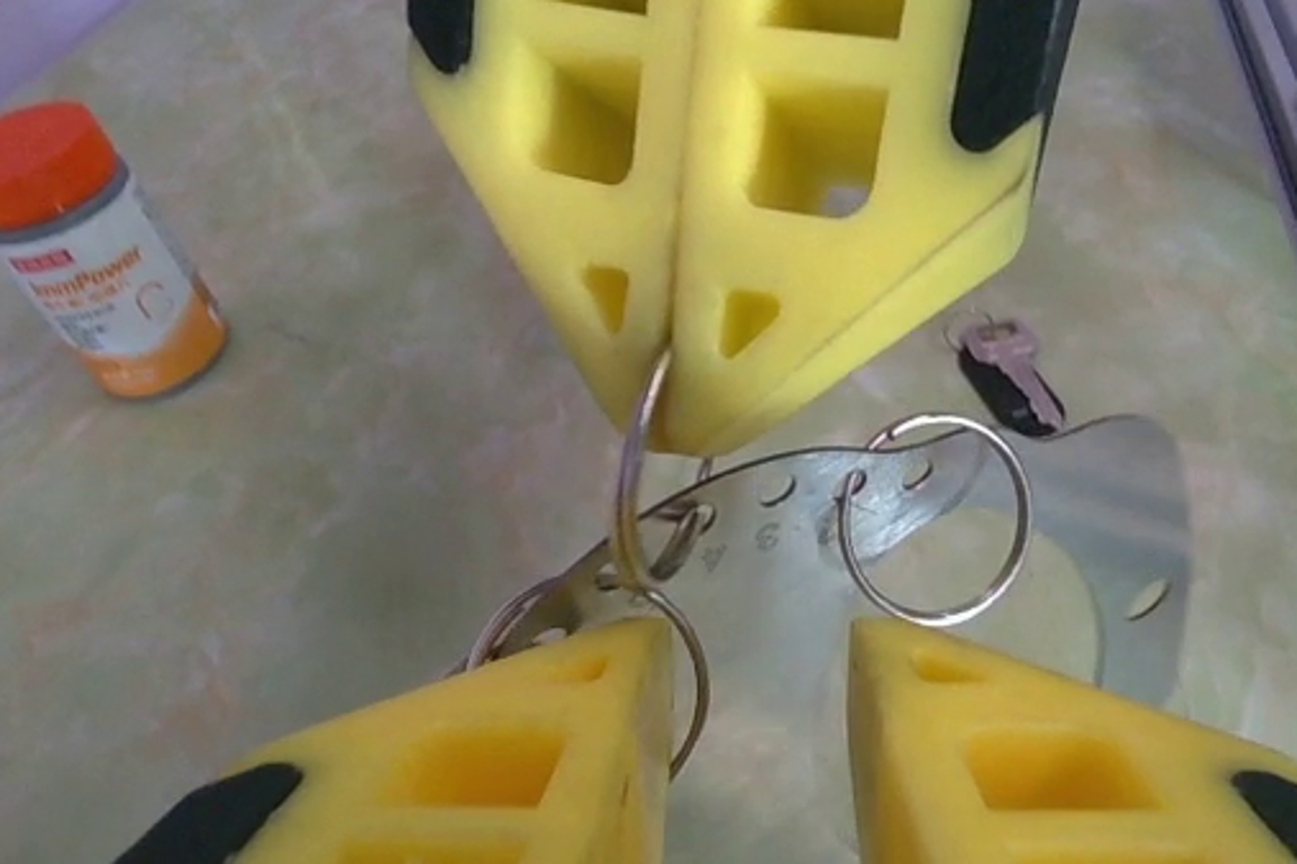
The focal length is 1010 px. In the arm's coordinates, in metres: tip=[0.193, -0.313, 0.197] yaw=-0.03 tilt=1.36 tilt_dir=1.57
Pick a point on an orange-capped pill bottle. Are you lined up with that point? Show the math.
Orange-capped pill bottle: pixel (85, 252)
Spot straight below the gripper: (757, 603)
Error right in the picture ≈ -0.254 m
Error up in the picture ≈ 0.216 m
Picture right, in the arm's axes = (cos(yaw), sin(yaw)) = (cos(-0.03), sin(-0.03)) = (1.000, -0.030)
Picture up, in the arm's axes = (-sin(yaw), cos(yaw)) = (0.030, 1.000)
Move = error right · picture right + error up · picture up = -0.254 · (1.000, -0.030) + 0.216 · (0.030, 1.000) = (-0.248, 0.224) m
Goal = tip + move = (0.193, -0.313) + (-0.248, 0.224) = (-0.055, -0.089) m
Length of the move = √((-0.248)² + 0.224²) = 0.334 m
Lined up (within 0.02 m)? 0.334 ≥ 0.02, so no
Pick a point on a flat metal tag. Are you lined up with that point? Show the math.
Flat metal tag: pixel (1095, 534)
Spot straight below the gripper: (757, 603)
Error right in the picture ≈ 0.079 m
Error up in the picture ≈ 0.132 m
Picture right, in the arm's axes = (cos(yaw), sin(yaw)) = (cos(-0.03), sin(-0.03)) = (1.000, -0.030)
Picture up, in the arm's axes = (-sin(yaw), cos(yaw)) = (0.030, 1.000)
Move = error right · picture right + error up · picture up = 0.079 · (1.000, -0.030) + 0.132 · (0.030, 1.000) = (0.083, 0.130) m
Goal = tip + move = (0.193, -0.313) + (0.083, 0.130) = (0.276, -0.183) m
Length of the move = √(0.083² + 0.130²) = 0.154 m
Lined up (within 0.02 m)? 0.154 ≥ 0.02, so no
